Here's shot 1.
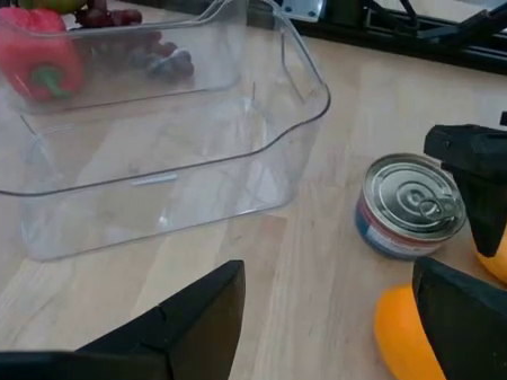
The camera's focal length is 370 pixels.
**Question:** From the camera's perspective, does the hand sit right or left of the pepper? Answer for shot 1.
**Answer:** Right

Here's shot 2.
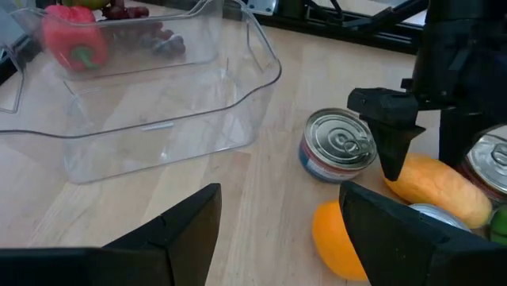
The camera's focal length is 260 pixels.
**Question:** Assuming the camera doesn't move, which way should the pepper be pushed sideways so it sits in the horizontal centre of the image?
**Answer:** Right

